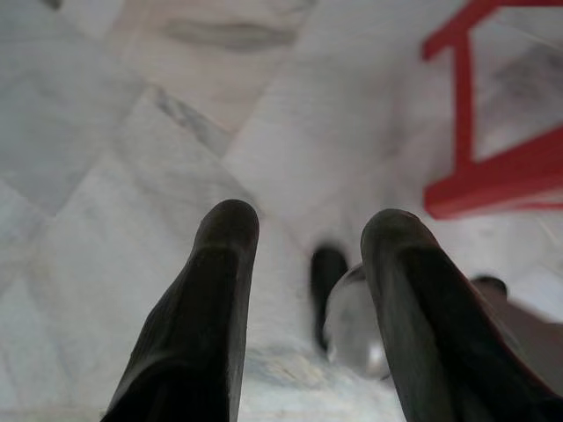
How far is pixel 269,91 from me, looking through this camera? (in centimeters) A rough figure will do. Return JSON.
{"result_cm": 67}

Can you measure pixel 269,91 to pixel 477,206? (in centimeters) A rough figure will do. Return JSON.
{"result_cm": 40}

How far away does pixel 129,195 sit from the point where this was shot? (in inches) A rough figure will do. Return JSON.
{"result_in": 26}

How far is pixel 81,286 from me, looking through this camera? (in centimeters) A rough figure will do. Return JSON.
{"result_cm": 67}

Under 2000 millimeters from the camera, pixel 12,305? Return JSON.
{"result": true}

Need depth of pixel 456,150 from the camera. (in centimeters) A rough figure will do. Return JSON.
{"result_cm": 54}

